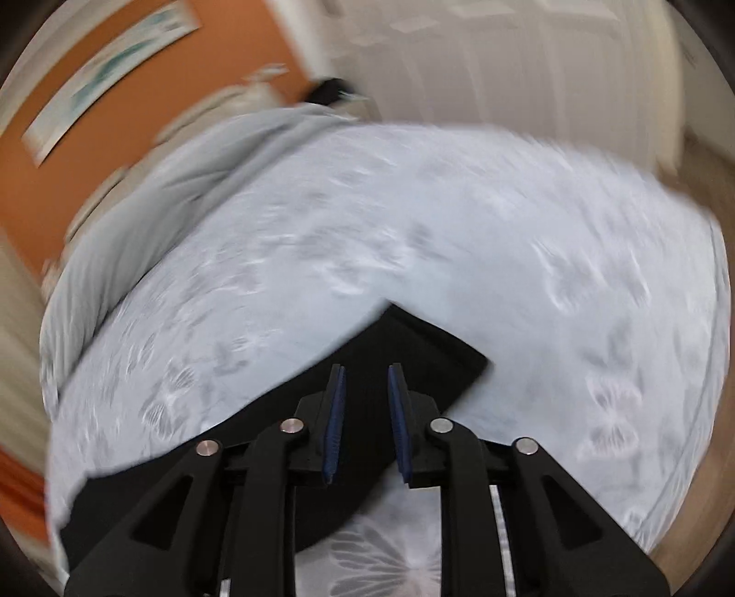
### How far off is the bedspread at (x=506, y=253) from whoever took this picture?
280 millimetres

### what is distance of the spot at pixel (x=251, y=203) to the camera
697 millimetres

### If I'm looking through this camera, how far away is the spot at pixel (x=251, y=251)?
498 millimetres

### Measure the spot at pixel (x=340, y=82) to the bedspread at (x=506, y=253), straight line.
2009 millimetres

